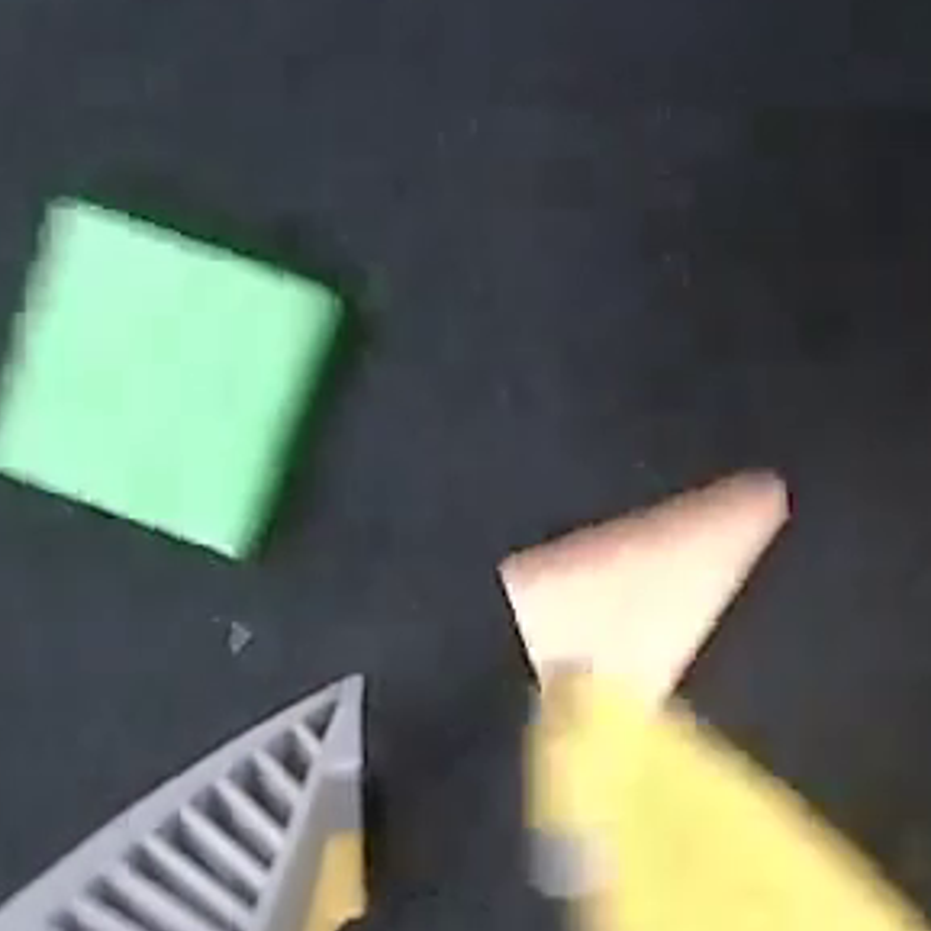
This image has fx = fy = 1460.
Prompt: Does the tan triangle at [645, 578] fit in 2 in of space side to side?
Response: Yep

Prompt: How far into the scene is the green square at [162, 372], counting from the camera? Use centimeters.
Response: Estimated at 17.0 cm.

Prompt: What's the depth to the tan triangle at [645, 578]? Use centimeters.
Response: The tan triangle at [645, 578] sits about 17.6 cm away.

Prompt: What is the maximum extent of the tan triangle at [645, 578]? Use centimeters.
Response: About 2.9 cm.

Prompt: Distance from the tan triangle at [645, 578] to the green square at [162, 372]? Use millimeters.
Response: Looks like 62 mm.

